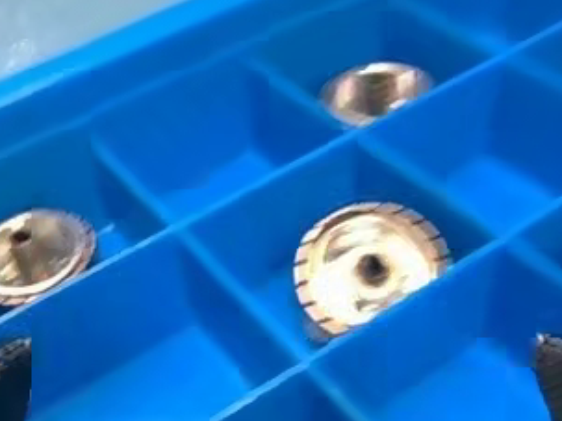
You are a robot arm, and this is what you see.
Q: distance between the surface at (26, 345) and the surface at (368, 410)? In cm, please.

They're about 10.4 cm apart.

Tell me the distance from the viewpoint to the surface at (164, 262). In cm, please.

Looks like 18.3 cm.

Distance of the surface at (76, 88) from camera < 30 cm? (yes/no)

Yes

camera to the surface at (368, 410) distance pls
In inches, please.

Depth: 7.1 in.

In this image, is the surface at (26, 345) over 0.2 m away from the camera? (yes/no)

No

